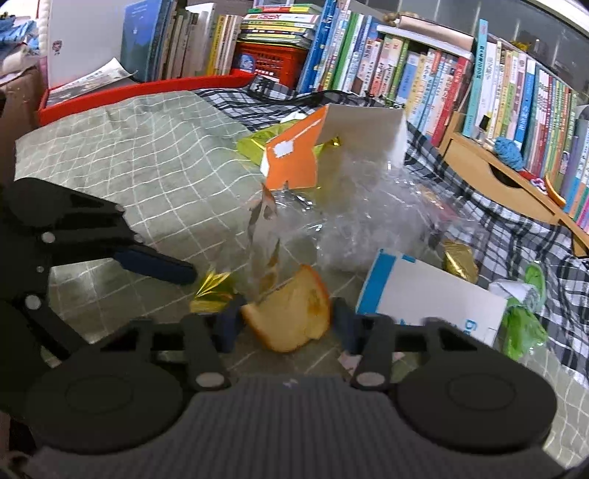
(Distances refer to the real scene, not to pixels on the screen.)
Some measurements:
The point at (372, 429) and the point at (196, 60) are seven hundred sixty-four millimetres apart.
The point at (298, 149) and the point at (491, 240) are three hundred eight millimetres apart.
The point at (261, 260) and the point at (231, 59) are six hundred ninety-seven millimetres apart.
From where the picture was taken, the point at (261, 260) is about one hundred sixty-two millimetres away.
